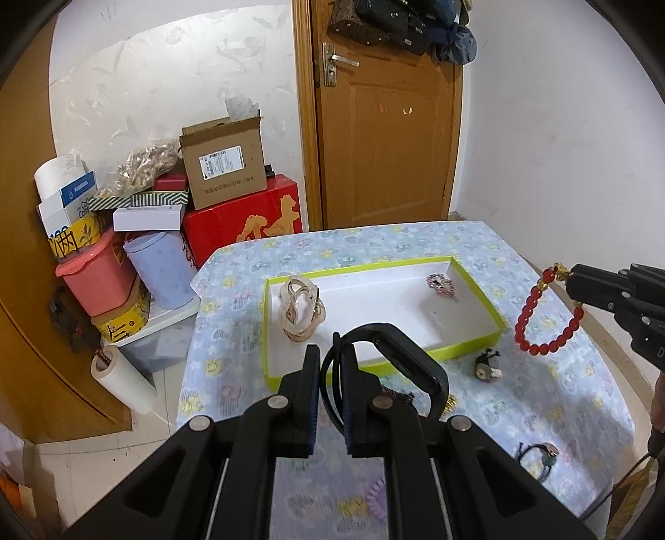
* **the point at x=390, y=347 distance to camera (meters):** 0.120
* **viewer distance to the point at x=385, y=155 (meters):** 1.019
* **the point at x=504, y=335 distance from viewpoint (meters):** 0.276
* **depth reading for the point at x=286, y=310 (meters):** 0.287
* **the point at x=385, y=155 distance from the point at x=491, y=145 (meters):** 0.658
